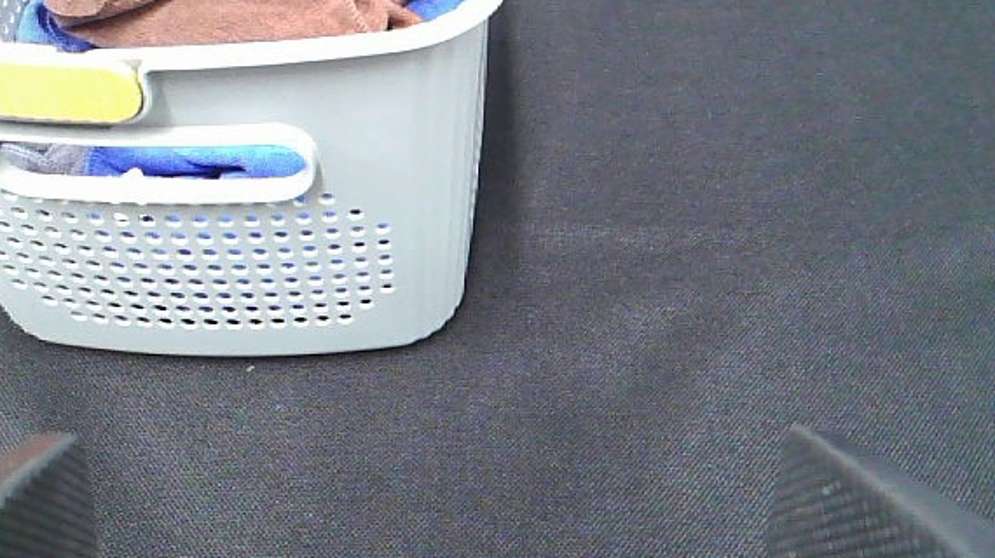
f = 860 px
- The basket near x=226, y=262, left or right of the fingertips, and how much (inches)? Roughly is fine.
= 3 left
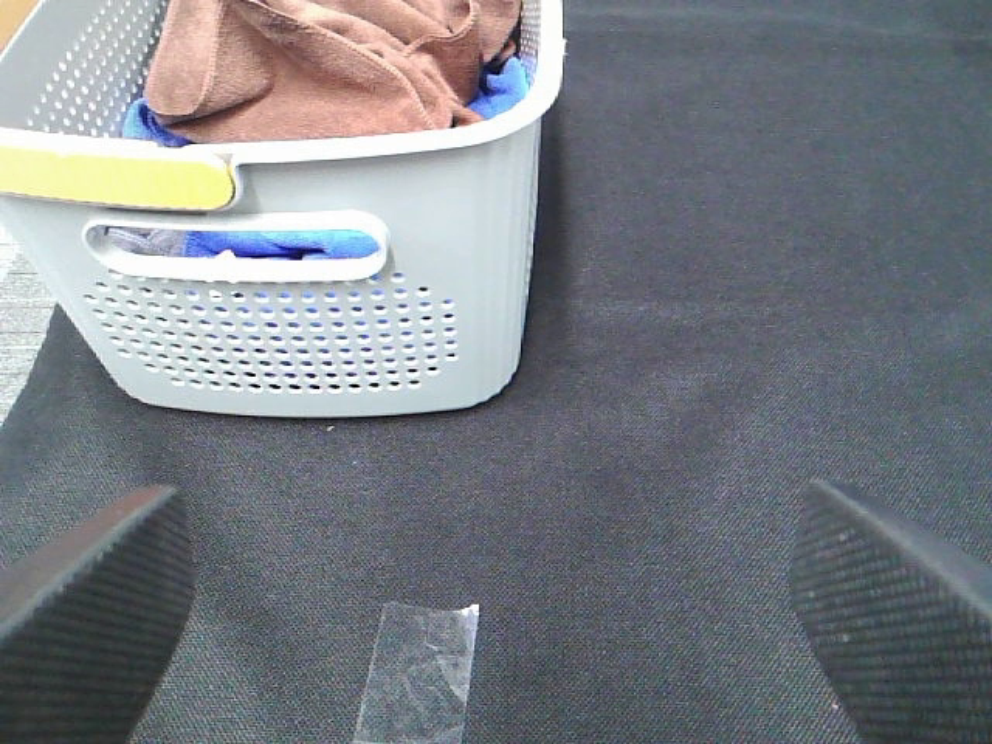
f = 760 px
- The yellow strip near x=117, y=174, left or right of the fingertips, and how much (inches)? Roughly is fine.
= 5 left
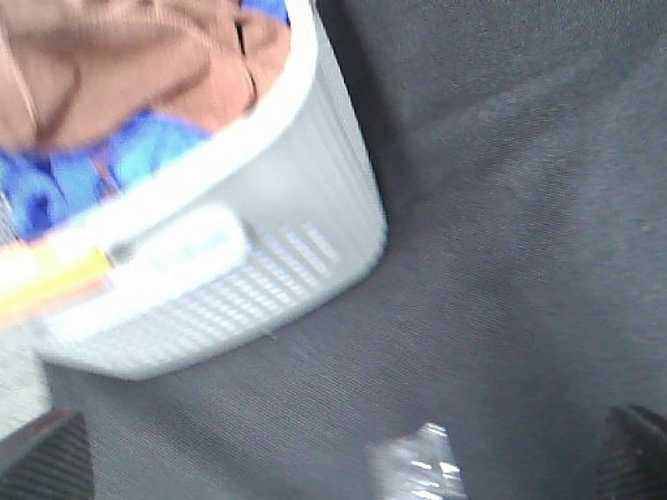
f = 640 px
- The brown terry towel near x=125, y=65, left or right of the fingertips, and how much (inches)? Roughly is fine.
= 6 left
